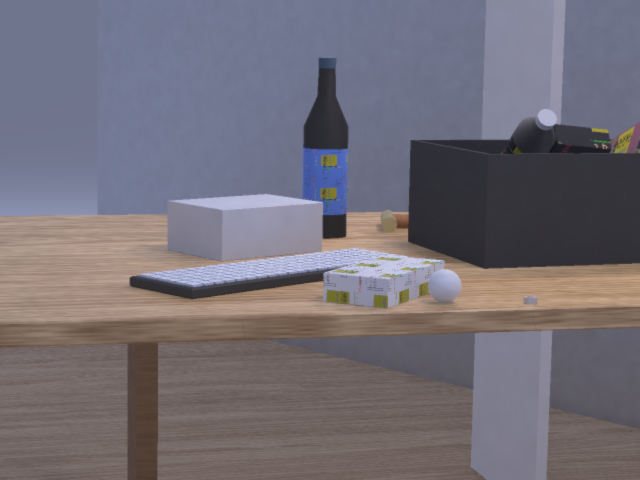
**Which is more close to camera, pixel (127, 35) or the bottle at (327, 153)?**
bottle at (327, 153)

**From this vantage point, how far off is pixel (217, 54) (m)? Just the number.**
6.50

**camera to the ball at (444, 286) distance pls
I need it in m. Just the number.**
1.94

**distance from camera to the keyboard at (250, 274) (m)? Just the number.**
2.05

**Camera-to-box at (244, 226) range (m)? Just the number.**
2.30

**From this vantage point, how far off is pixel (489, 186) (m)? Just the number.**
2.24

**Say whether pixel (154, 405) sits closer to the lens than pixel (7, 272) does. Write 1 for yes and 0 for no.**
0

